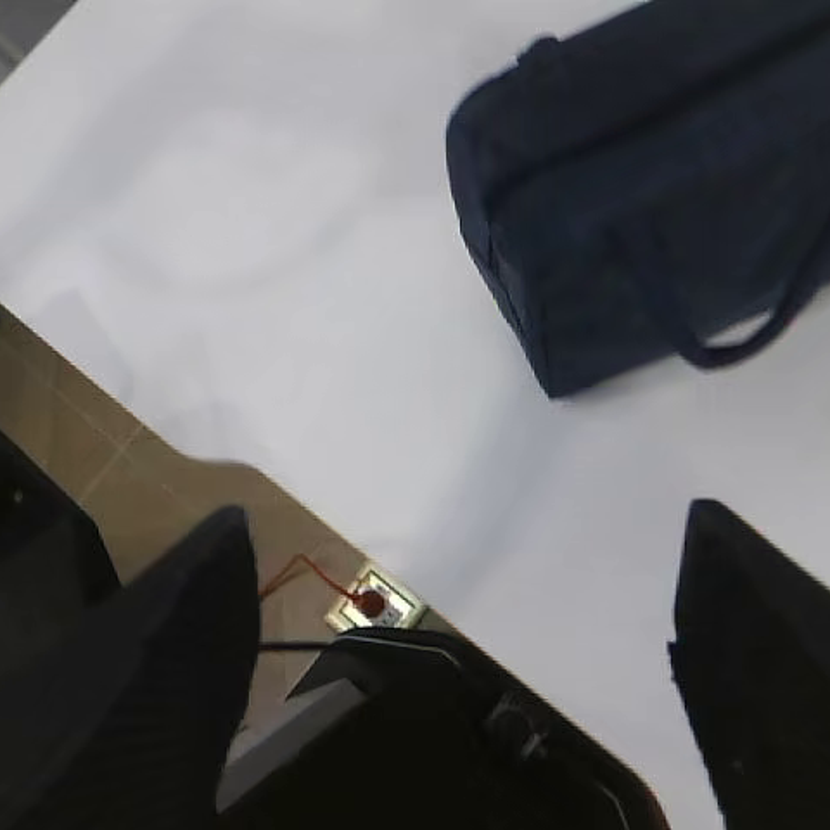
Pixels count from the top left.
Before approaching the bag located at (678, 168), the arm must first move ten centimetres right and zero centimetres up.
Along where the gripper points, the separation between its tips and the bag located at (678, 168) is twenty-nine centimetres.
